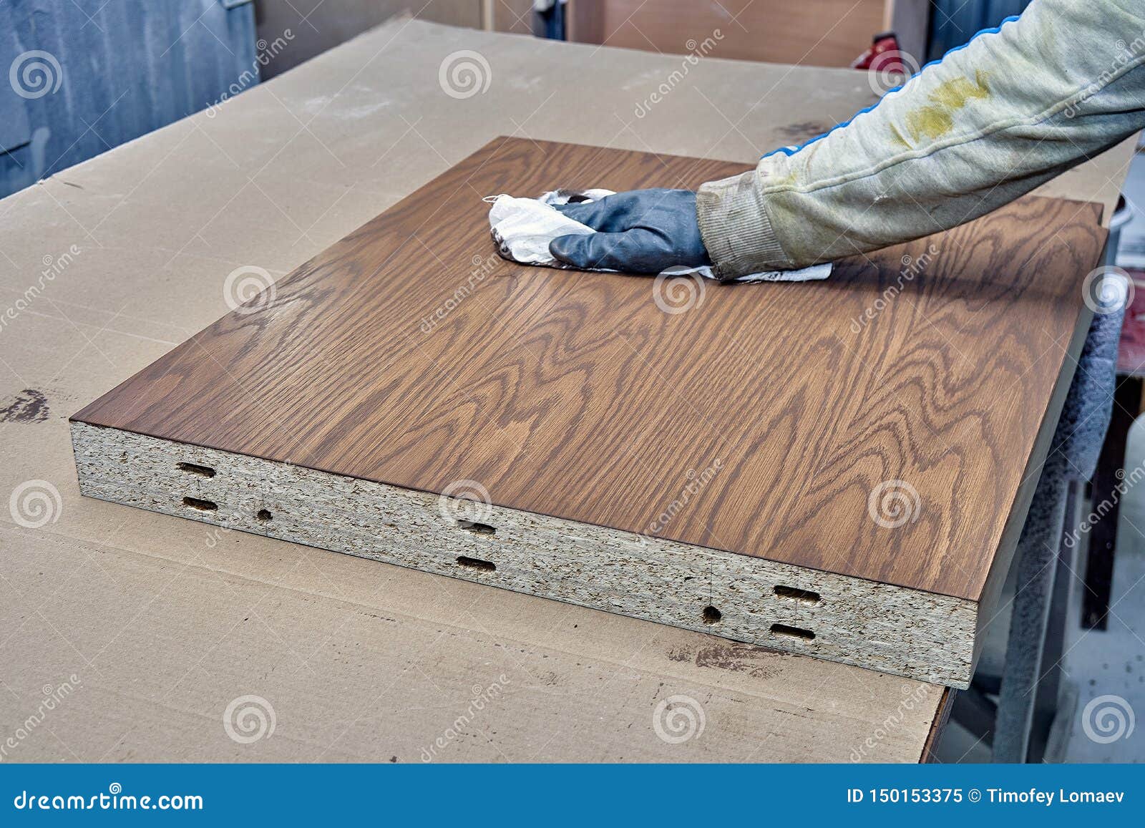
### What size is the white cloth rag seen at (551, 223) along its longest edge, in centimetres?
33.2 cm, roughly.

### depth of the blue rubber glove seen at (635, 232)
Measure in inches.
Close to 67.4 in.

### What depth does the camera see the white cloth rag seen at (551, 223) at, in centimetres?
Its depth is about 175.2 cm.

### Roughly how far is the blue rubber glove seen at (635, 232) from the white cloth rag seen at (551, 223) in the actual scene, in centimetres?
They're about 8.9 cm apart.

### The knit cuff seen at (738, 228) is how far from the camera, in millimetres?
The camera is 1680 mm from the knit cuff seen at (738, 228).

